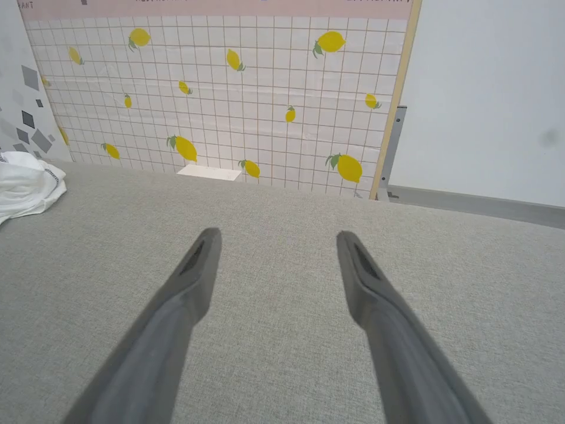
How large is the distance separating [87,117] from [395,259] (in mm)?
1194

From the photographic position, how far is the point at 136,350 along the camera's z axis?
62 mm

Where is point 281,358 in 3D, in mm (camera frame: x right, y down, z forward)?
(0, 117, 232)

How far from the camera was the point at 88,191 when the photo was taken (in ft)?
1.440

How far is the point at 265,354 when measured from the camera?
23.3cm

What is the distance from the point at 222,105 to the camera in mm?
921

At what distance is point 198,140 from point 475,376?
97.1 centimetres

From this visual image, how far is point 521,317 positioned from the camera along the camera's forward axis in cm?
27.9

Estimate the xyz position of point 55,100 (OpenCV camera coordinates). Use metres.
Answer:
(-0.862, -0.423, 1.044)

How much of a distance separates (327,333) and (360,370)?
0.038m

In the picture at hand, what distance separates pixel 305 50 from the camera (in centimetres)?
79.2

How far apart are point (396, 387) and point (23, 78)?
149.4 cm

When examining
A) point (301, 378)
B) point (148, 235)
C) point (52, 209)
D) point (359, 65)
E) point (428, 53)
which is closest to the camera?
point (301, 378)

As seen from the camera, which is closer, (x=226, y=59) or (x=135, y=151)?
(x=226, y=59)

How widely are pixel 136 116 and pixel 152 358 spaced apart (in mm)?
1128

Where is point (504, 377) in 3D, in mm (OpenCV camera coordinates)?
(174, 130, 229)

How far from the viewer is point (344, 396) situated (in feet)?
0.698

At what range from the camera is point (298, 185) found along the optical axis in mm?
986

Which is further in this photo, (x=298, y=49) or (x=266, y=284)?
(x=298, y=49)

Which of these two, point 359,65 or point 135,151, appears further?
point 135,151

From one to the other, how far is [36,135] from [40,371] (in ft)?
4.411

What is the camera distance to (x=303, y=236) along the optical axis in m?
0.363

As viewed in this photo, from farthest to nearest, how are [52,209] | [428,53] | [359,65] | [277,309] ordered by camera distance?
[428,53] → [359,65] → [52,209] → [277,309]
